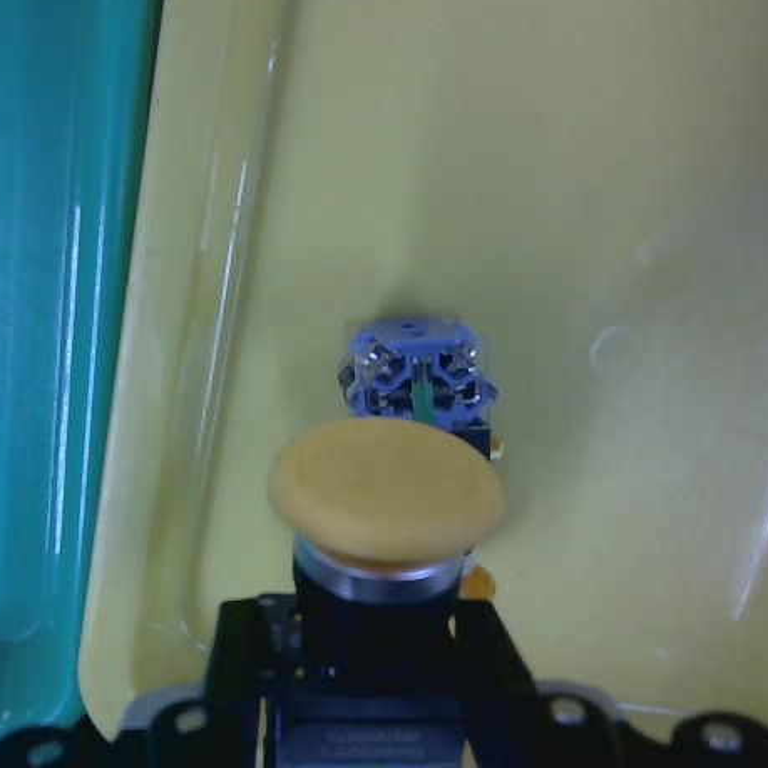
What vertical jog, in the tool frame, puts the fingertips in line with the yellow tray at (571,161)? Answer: Up: 4.2in.
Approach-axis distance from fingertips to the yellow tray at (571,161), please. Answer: 2.2in.
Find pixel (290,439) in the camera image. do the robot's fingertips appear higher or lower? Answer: Lower.
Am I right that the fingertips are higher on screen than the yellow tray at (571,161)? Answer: No.
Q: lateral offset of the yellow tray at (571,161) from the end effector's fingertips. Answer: Right: 2.3in.
